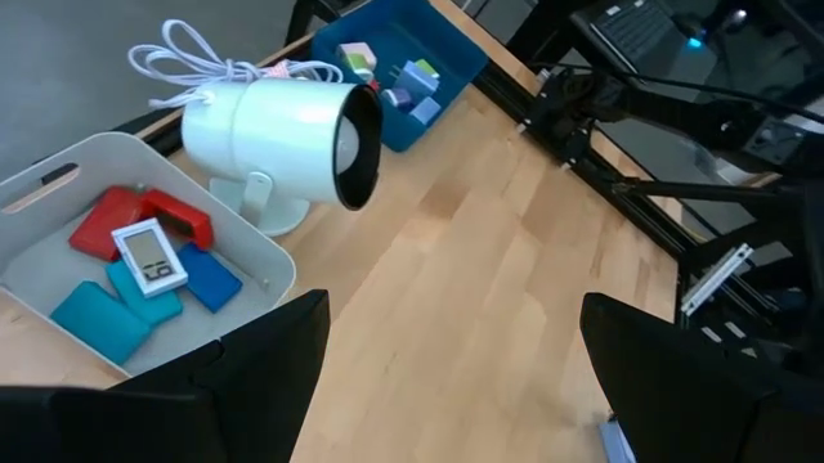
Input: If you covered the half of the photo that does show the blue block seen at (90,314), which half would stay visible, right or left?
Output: right
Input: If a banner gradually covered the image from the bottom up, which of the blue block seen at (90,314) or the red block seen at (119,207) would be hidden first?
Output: the blue block
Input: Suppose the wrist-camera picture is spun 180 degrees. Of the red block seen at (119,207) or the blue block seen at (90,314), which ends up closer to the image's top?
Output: the blue block
